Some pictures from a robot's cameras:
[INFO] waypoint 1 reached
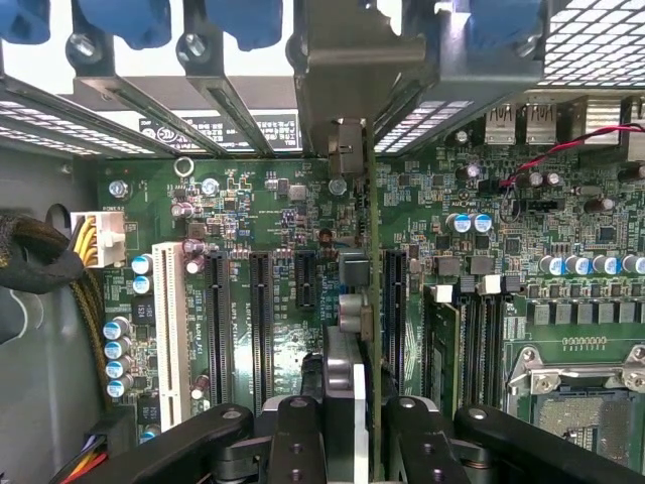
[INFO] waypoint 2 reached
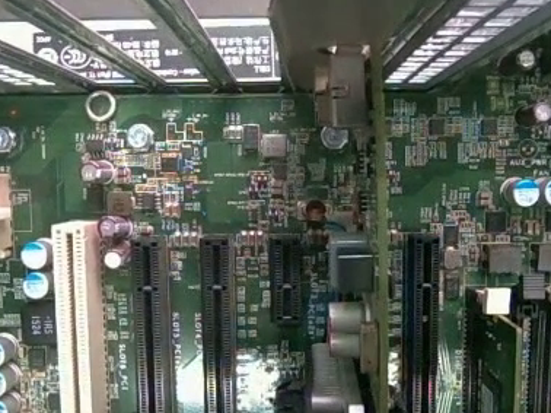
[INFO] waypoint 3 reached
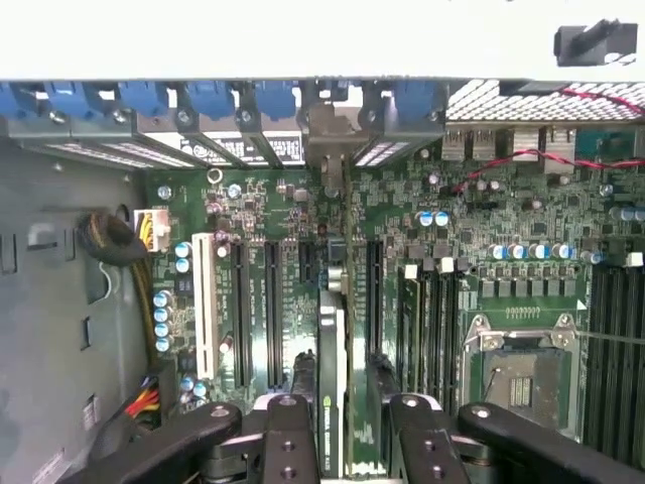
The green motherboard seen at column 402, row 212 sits 9.5 inches from the camera.
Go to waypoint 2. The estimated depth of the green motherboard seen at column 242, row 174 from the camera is 6.9 inches.
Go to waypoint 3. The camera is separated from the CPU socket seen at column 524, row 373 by 9.9 inches.
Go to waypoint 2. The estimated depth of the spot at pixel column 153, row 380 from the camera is 7.0 inches.
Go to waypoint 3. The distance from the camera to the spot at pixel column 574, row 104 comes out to 6.5 inches.
